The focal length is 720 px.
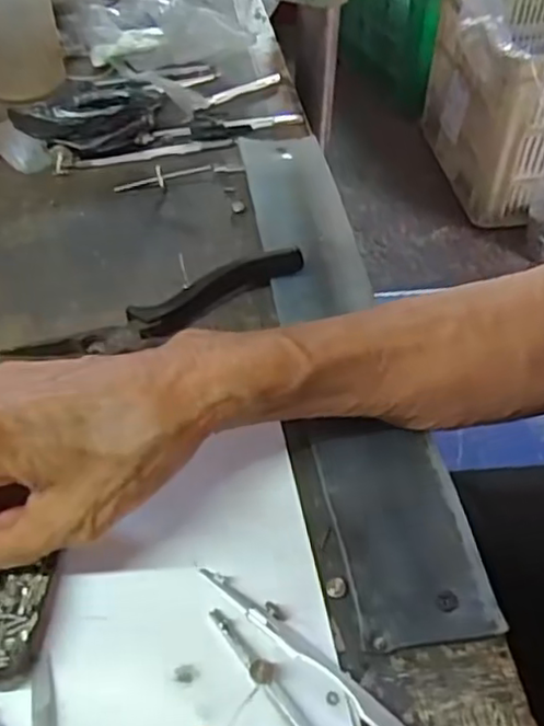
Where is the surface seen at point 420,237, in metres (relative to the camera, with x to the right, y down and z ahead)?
(0.312, -0.265, 1.520)

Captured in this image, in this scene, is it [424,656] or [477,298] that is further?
[477,298]

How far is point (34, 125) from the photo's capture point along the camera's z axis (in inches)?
17.89

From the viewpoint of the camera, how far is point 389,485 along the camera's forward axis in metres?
0.292

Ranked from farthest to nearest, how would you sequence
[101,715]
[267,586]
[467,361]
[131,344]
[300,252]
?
[300,252] > [131,344] > [467,361] > [267,586] > [101,715]

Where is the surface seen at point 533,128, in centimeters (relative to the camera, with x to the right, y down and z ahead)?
(49.2, -44.1, 136.0)

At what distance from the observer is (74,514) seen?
0.756ft

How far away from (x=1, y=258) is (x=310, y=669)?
0.281 m

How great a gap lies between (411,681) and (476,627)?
29 millimetres

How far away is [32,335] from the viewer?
14.23 inches

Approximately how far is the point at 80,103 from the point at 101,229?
0.094 metres

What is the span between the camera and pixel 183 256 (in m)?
0.400

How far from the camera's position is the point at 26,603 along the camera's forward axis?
260mm

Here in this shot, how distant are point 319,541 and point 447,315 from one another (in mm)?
108

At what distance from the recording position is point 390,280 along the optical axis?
142.6 cm

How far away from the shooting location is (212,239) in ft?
1.364

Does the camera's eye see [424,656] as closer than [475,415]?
Yes

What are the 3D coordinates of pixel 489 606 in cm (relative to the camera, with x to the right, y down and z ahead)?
(7.6, 8.5, 26.0)

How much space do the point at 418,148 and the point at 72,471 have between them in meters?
1.576

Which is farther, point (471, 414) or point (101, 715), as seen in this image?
point (471, 414)

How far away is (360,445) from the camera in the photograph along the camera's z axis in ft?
1.015

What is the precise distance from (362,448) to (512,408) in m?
0.068

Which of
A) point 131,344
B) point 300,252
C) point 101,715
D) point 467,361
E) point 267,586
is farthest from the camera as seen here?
point 300,252
